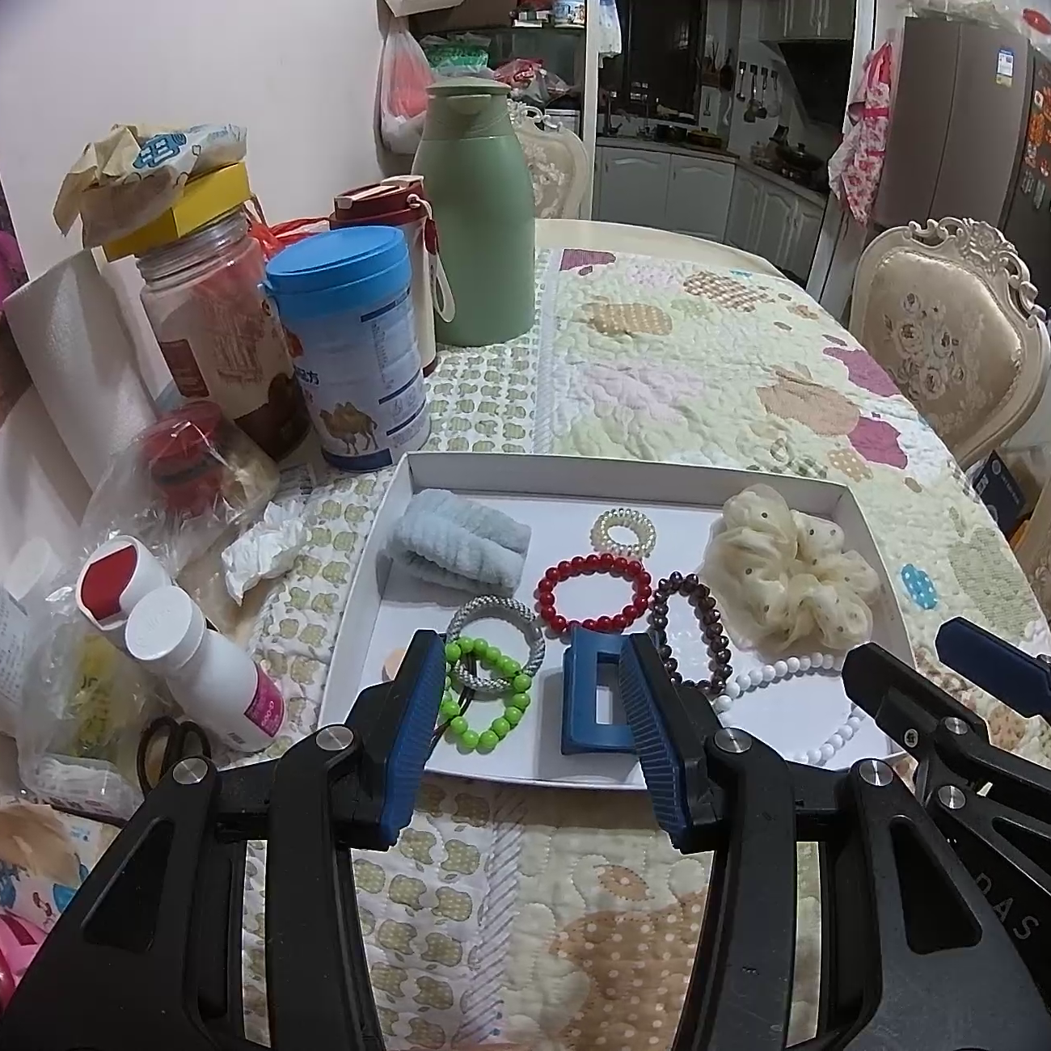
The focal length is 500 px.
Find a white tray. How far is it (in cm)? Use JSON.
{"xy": [556, 494], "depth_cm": 35.8}
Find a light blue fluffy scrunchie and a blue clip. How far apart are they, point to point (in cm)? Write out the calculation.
Light blue fluffy scrunchie: pixel (453, 542), depth ≈ 28.4 cm
Blue clip: pixel (583, 732), depth ≈ 22.2 cm
Gap across the image ≈ 11.3 cm
Depth gap = 28.4 - 22.2 = 6.2 cm
Straight-line distance = √(gap across the image² + depth gap²) = √(11.3² + 6.2²) = 12.9 cm
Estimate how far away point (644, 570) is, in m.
0.308
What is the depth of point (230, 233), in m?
0.266
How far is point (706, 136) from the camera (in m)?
2.562
